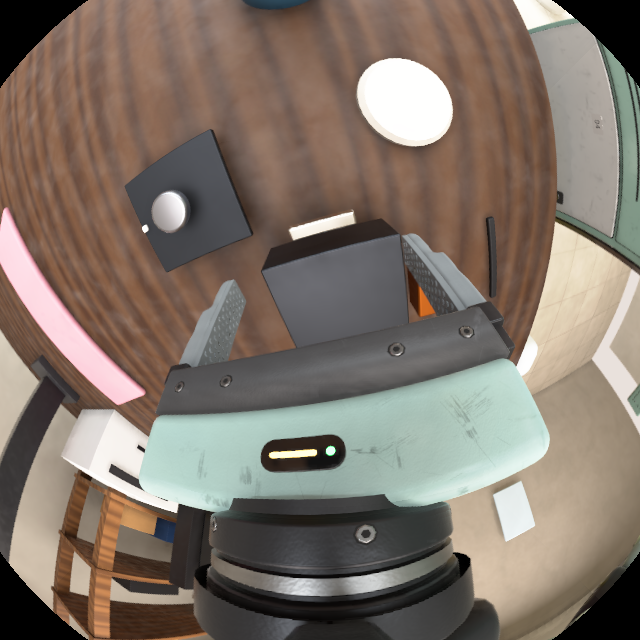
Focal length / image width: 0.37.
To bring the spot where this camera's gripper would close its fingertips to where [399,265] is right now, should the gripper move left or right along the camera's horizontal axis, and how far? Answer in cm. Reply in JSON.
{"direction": "right", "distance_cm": 6.9}

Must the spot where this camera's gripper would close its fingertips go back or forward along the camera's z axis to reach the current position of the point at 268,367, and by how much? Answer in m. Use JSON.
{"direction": "back", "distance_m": 0.082}

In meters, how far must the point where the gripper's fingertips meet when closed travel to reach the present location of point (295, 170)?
0.134

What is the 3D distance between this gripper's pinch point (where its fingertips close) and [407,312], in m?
0.116

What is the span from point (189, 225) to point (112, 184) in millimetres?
148

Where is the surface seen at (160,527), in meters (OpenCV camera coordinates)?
(-0.766, 0.997, 0.643)

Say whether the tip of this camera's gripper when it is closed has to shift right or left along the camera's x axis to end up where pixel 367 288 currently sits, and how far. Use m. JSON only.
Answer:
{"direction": "right", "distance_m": 0.043}

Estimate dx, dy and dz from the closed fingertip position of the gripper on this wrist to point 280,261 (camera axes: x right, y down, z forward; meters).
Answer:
(-0.032, -0.017, 0.046)

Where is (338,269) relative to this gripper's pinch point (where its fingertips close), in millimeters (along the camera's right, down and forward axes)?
(16, -9, 44)

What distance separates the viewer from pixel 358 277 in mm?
199

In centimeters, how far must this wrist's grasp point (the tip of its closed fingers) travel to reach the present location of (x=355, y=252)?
5.1

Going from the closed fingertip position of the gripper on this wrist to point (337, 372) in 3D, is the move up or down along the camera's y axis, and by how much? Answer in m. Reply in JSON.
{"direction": "down", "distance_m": 0.046}

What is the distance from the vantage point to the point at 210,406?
2.42 inches

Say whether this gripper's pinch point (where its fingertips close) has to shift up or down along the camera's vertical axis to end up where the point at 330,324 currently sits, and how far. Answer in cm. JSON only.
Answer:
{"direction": "down", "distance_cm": 3.7}

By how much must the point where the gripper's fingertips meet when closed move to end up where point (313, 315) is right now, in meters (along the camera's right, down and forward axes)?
(-0.005, 0.029, 0.072)

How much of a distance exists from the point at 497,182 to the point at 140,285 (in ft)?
1.640

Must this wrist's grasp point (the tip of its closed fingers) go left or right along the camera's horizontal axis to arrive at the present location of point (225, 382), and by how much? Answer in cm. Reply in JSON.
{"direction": "left", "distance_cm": 2.7}

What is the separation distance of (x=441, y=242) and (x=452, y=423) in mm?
274

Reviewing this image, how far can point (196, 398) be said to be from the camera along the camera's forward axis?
0.213ft

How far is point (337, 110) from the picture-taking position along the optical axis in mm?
169
